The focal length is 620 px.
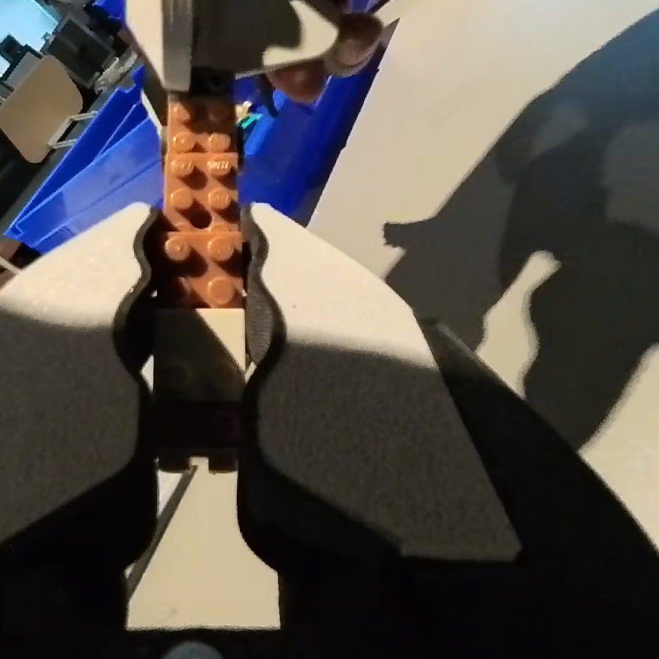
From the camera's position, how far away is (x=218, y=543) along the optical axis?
0.799 ft

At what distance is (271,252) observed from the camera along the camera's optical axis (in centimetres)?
10.7

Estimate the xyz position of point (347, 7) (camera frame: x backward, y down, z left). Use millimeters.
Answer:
(-211, -114, -5)

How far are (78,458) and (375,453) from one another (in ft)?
0.11

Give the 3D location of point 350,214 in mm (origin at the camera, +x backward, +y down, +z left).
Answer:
(-325, -61, -8)

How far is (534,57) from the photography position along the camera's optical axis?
30.1cm

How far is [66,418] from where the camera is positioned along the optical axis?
73mm

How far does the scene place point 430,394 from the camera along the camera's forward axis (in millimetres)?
86

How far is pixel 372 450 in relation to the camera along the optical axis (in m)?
0.08

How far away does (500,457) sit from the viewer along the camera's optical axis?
80 mm

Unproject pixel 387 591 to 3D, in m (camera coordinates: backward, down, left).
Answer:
(-0.069, 0.026, -0.005)

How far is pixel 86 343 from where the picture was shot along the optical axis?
8.3 centimetres

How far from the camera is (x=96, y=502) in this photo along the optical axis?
0.07 metres
